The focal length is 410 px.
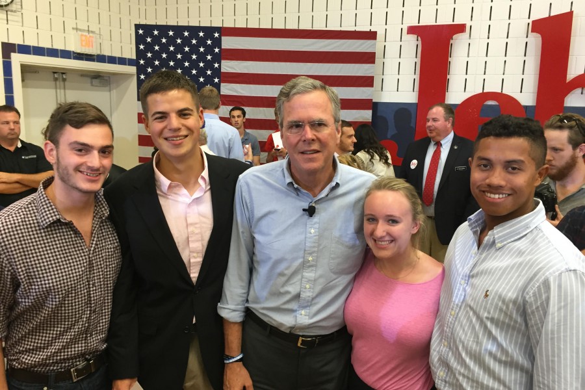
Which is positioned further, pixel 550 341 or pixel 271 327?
pixel 271 327

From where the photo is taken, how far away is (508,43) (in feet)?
18.1

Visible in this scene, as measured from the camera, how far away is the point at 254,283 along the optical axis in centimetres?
187

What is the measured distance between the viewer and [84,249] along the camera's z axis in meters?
1.67

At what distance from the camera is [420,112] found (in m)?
5.95

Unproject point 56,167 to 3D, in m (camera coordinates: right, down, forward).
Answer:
(-0.95, -0.11, 1.65)

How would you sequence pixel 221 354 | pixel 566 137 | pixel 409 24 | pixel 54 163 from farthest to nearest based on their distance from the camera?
pixel 409 24
pixel 566 137
pixel 221 354
pixel 54 163

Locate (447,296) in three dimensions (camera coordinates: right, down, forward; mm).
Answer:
(592, 386, 1562)

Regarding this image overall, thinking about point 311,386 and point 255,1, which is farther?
point 255,1

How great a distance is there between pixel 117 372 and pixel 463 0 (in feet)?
19.8

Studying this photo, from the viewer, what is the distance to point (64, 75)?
6.44 m

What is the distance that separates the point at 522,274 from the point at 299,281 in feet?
2.83

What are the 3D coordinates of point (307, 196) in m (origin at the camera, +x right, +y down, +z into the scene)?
(0.07, 0.01, 1.77)

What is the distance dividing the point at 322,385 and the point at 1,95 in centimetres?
581

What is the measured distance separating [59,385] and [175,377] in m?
0.48

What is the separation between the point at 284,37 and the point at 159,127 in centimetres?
464

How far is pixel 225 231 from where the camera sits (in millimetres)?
1880

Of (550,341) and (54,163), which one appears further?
(54,163)

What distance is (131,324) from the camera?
1.86 meters

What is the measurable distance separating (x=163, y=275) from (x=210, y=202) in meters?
0.39

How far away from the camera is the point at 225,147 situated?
4246 millimetres

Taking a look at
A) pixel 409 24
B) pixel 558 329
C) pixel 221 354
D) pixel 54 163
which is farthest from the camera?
pixel 409 24

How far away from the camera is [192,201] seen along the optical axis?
1.88m
